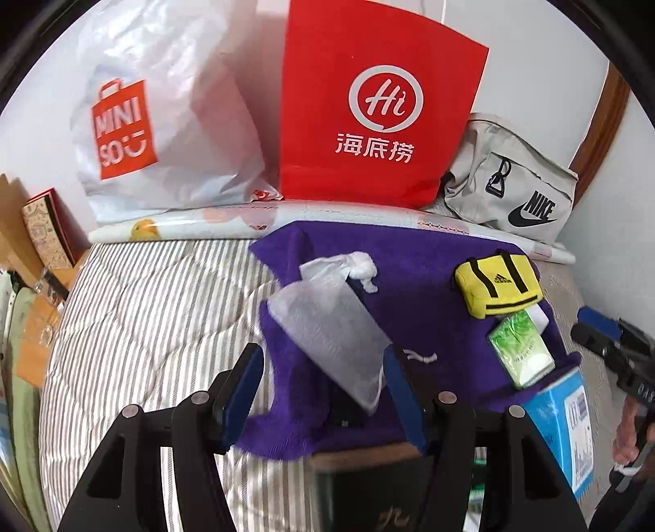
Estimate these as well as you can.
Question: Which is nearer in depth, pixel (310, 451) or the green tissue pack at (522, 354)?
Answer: Pixel (310, 451).

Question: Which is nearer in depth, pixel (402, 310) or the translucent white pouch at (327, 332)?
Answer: The translucent white pouch at (327, 332).

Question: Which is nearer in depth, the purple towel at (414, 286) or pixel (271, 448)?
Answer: Pixel (271, 448).

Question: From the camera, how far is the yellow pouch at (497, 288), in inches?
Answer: 8.7 inches.

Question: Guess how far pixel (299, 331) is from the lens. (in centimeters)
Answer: 16.4 centimeters.

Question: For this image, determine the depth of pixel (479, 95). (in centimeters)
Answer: 27.9 centimeters.

